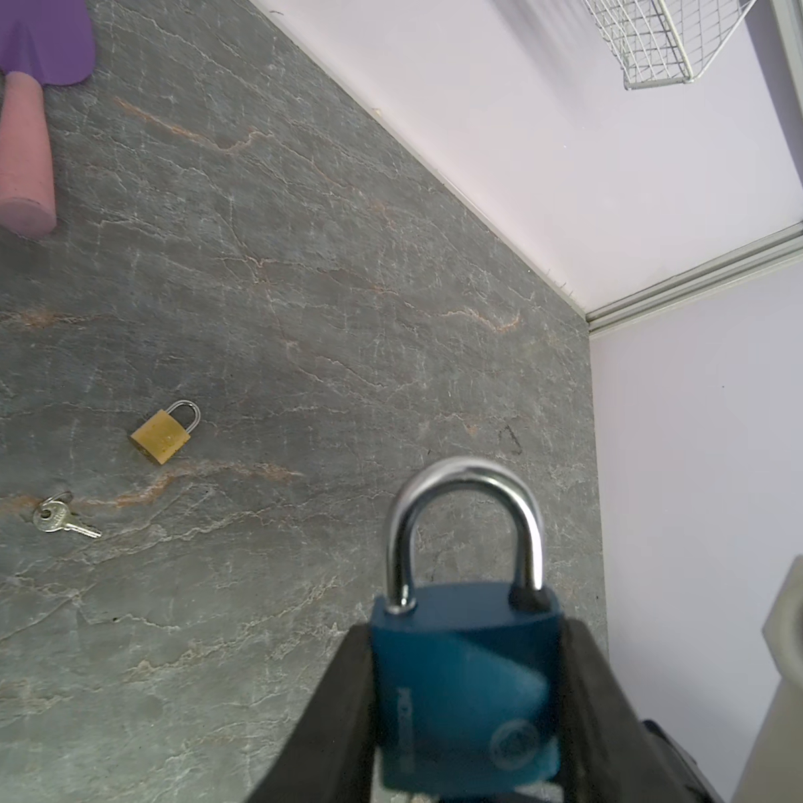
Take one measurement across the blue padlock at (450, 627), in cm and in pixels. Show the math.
Actual span ≈ 3.5 cm
Opposite edges: (370, 627), (559, 627)
Apparent span = 559 - 370 = 189 px
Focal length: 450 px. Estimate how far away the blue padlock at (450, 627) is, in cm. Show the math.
Depth = focal length · actual span / apparent span = 450 · 3.5 / 189 = 8.3 cm
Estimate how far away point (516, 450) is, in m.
0.59
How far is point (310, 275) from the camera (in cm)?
41.5
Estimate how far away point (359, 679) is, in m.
0.08
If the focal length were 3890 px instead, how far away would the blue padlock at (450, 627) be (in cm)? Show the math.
Depth = focal length · actual span / apparent span = 3890 · 3.5 / 189 = 72.0 cm
